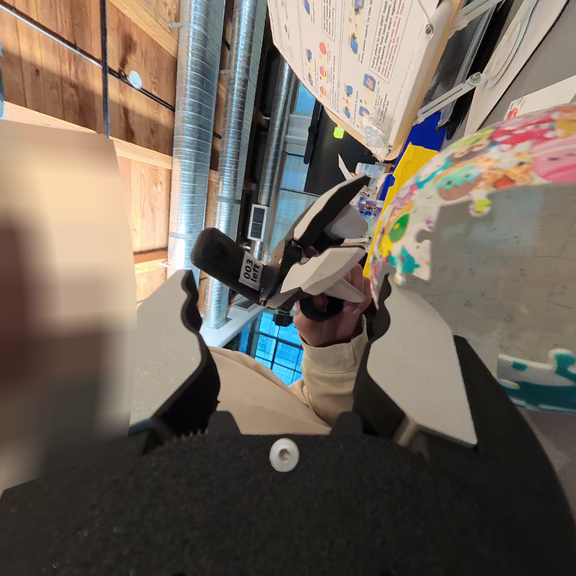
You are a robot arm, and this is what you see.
1. Relative to the camera, is the surface at column 350, row 388 farther off than the surface at column 21, row 525? Yes or no?
yes
2. i need the depth for the surface at column 355, row 400
Give it in inches. Use a full sentence.
The surface at column 355, row 400 appears at a camera distance of 3.1in.
3. What depth does the camera see the surface at column 343, row 67 at, in inches? Use a full sentence.
From the viewpoint of this photo, the surface at column 343, row 67 is 17.6in away.
4. From this vantage point, how far off is the surface at column 138, row 76, in inches? Use a full sentence.
The surface at column 138, row 76 lies at roughly 90.0in from the camera.
